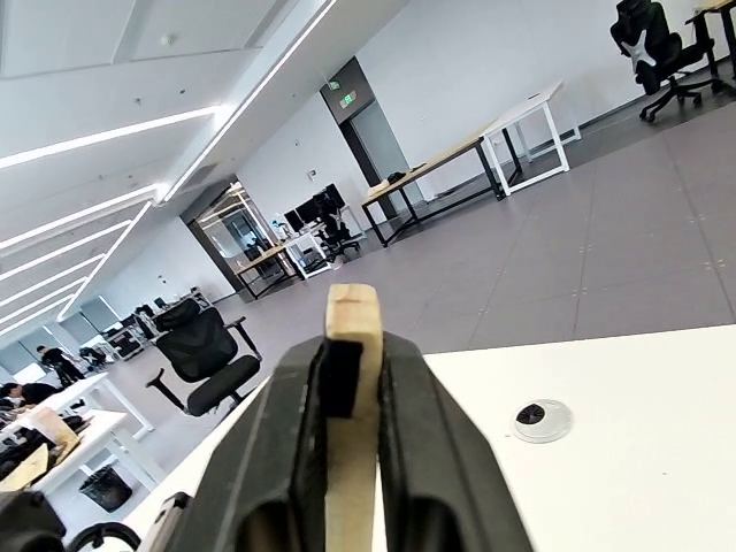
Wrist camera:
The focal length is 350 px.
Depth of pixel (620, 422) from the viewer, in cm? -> about 31.4 centimetres
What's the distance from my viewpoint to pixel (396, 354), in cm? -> about 8.0 centimetres
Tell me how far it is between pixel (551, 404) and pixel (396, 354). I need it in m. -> about 0.358 metres
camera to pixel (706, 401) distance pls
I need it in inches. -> about 11.2 inches
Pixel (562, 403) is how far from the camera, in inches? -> about 14.2 inches
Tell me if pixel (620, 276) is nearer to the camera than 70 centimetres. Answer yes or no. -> no
